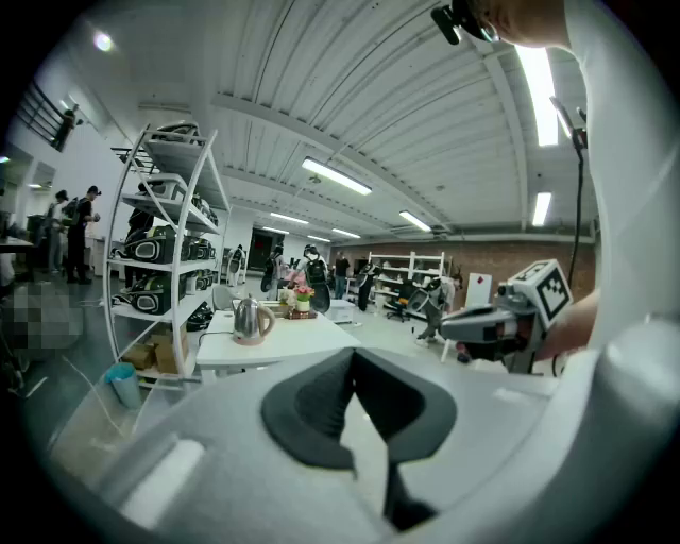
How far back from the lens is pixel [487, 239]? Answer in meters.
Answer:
Around 3.34 m
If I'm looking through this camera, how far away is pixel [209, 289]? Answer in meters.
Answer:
Around 1.82 m
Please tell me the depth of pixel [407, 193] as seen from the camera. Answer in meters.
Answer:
Around 2.73 m
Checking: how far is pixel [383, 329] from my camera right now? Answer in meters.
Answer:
Around 3.29 m
